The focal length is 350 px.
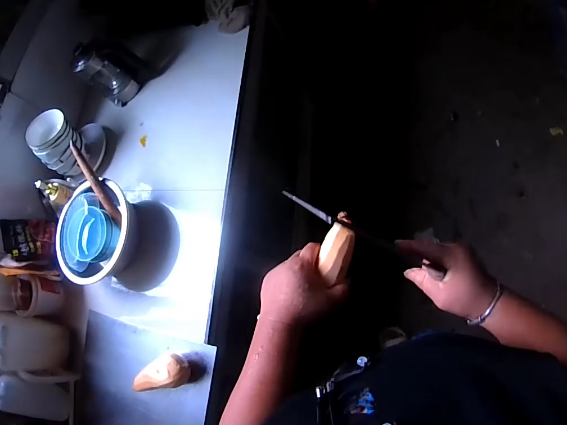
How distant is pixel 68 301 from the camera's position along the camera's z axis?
0.810 m

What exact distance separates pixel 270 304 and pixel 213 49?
0.750 meters

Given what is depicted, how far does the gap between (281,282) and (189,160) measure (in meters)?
0.494

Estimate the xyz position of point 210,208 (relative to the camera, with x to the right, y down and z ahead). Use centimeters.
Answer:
(-16.4, -1.0, 77.0)

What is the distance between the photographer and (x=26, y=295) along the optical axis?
71.1cm

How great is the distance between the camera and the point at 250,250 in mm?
851

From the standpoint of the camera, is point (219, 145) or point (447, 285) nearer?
point (447, 285)

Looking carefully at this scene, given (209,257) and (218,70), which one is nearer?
(209,257)

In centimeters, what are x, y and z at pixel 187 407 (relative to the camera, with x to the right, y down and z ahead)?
(-18.9, 41.4, 62.9)

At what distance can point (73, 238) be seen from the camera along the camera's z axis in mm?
701

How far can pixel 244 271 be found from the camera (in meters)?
0.816

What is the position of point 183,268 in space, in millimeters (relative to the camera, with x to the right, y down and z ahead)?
(-249, 142, 841)

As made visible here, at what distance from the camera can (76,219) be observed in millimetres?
698

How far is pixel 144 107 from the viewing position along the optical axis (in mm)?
892

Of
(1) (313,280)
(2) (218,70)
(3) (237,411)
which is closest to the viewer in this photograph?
(3) (237,411)

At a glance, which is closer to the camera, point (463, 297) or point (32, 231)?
point (463, 297)

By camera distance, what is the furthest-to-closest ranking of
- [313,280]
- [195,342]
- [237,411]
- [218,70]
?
[218,70] → [195,342] → [313,280] → [237,411]

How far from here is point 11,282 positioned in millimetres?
663

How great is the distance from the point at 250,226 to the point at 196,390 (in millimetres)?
409

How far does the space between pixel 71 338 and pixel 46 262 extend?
226 millimetres

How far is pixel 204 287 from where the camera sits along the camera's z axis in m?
0.721

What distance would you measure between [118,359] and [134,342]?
7.2 cm

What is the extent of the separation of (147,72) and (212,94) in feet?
0.824
